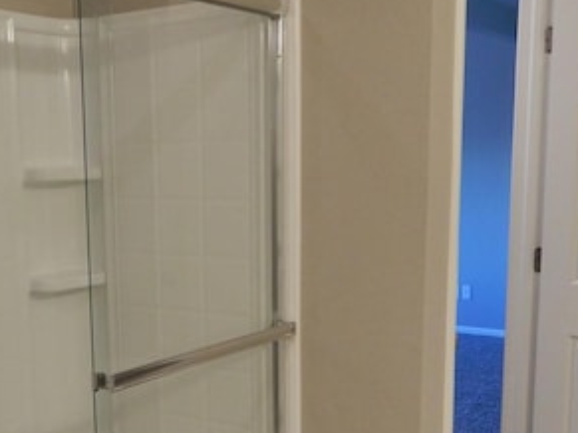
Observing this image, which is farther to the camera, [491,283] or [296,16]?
[491,283]

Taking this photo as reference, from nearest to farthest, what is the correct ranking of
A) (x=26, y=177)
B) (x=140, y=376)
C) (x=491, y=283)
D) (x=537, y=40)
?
(x=140, y=376) < (x=26, y=177) < (x=537, y=40) < (x=491, y=283)

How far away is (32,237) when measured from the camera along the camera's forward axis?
2491 millimetres

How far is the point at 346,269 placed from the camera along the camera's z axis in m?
2.31

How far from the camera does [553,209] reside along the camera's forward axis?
2928 millimetres

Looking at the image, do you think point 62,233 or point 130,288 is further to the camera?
point 62,233

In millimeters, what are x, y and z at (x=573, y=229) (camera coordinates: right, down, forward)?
(900, 49, 2900)

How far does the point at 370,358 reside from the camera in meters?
2.28

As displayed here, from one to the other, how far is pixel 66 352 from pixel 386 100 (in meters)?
1.20

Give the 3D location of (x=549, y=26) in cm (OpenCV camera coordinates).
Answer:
(82, -59, 297)

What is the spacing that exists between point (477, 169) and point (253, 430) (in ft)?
16.1

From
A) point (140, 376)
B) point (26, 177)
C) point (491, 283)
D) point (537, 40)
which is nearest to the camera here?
point (140, 376)

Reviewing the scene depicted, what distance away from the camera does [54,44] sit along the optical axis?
2569 mm

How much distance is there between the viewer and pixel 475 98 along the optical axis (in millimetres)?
6974

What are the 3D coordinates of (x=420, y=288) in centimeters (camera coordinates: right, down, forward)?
(32, 18, 220)

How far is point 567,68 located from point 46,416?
1.94 meters

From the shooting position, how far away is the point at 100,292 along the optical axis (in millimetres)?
2043

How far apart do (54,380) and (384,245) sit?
1085mm

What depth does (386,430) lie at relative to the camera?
2.26m

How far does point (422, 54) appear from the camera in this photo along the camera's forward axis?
2.16 meters

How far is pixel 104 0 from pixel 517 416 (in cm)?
198

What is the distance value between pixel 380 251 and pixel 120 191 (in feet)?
2.20

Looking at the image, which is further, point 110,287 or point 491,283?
point 491,283
